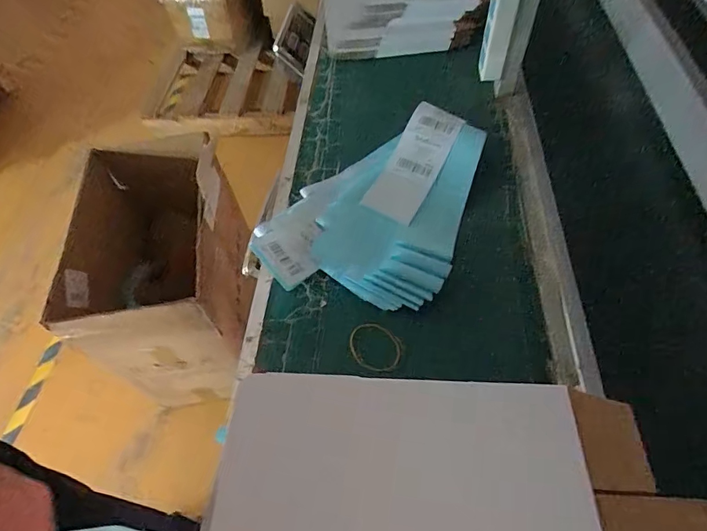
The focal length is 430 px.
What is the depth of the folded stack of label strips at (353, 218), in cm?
63.8
